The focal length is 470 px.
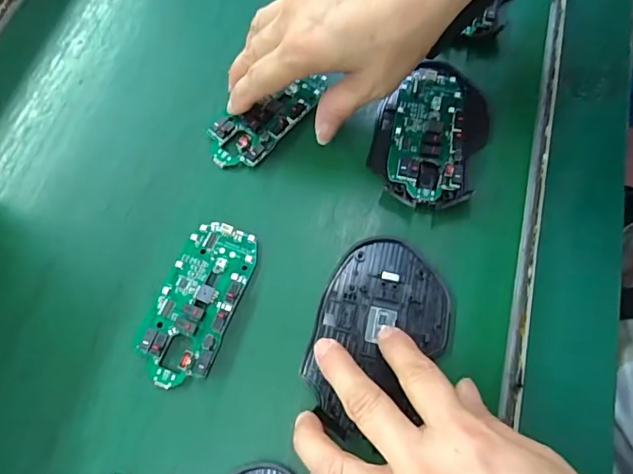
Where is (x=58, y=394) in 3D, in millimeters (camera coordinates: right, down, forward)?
(-144, 88, 264)

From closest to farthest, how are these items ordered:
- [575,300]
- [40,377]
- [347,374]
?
[347,374]
[40,377]
[575,300]

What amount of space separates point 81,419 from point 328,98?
23.3 centimetres

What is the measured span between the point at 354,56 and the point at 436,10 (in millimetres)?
45

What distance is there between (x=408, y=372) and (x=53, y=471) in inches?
7.59

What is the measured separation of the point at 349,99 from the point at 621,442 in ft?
0.974

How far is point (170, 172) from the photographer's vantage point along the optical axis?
1.024 ft

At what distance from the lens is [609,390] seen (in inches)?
11.94

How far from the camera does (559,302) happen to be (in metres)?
0.315

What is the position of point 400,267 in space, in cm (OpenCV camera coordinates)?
(5.1, 1.8, 28.6)

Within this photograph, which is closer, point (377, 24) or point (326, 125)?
point (377, 24)

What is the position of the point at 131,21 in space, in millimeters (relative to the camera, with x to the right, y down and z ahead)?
(-140, -163, 358)

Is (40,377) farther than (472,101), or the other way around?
(472,101)

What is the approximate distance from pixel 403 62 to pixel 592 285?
194 millimetres

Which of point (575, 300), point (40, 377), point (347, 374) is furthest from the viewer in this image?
point (575, 300)

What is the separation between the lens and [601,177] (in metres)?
0.314

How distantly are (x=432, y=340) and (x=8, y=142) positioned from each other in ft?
0.994

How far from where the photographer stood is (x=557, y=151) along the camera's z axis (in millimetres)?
324

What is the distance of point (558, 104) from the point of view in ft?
1.091

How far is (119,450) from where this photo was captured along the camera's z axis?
25.3 centimetres

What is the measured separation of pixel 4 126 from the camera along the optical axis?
322 mm

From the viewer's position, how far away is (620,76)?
33.7cm

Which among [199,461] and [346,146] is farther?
[346,146]
